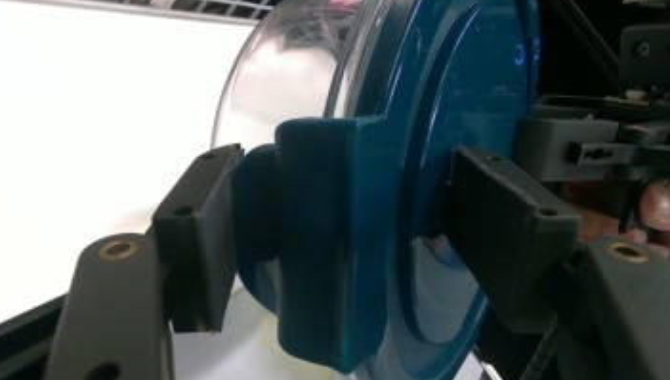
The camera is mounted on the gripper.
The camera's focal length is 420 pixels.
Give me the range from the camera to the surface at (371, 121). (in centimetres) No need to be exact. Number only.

8

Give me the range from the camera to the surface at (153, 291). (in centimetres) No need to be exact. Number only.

6

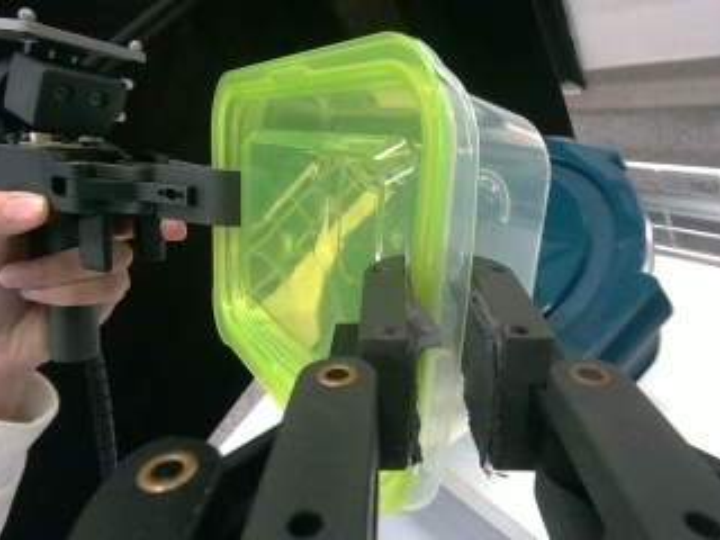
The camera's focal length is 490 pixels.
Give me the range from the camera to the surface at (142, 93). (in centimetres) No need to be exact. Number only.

107

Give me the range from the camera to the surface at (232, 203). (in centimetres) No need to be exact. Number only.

23

